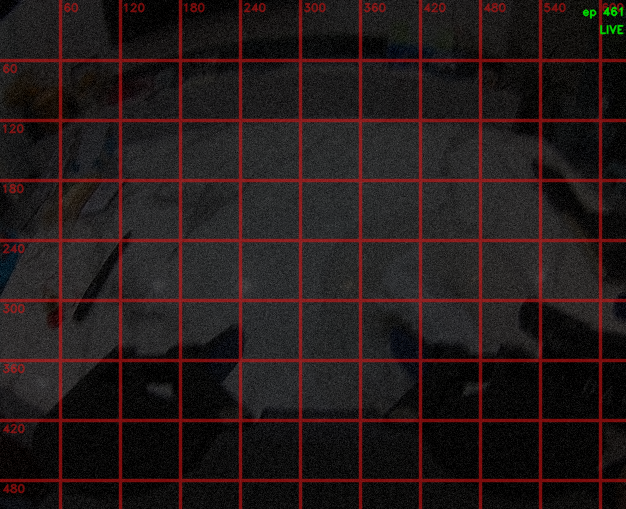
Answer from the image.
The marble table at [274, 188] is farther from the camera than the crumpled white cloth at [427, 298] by 16 centimeters.
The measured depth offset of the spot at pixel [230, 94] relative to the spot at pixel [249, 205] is 86 centimeters.
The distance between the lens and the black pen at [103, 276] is 27 centimeters.
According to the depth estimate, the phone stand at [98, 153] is 34 centimeters from the camera.
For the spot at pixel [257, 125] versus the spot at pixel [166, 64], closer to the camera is the spot at pixel [257, 125].
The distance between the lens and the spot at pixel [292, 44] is 127 centimeters.
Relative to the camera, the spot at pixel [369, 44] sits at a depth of 126 centimeters.
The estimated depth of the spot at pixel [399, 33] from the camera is 113 centimeters.
